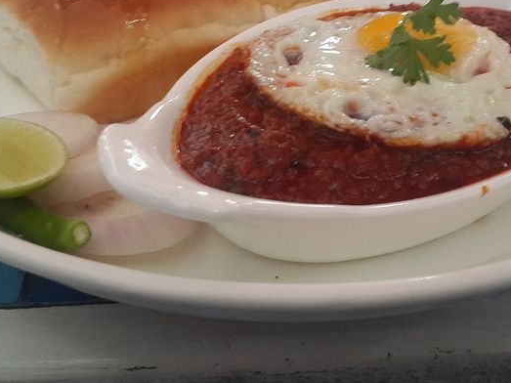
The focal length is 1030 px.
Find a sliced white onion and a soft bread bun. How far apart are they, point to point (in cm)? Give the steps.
Sliced white onion: at (124, 226), depth ~ 31.0 cm
Soft bread bun: at (105, 14), depth ~ 39.6 cm
Gap in the image plane ~ 7.5 cm
Depth gap = 39.6 - 31.0 = 8.6 cm
Total distance = sqrt(gap in the image plane**2 + depth gap**2) = sqrt(7.5**2 + 8.6**2) = 11.4 cm
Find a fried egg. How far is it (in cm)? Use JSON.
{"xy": [383, 97], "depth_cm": 34.0}
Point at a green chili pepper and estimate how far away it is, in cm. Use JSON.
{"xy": [4, 207], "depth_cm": 31.0}
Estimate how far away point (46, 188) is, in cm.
31.7
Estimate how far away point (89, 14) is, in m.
0.394
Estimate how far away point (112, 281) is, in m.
0.276
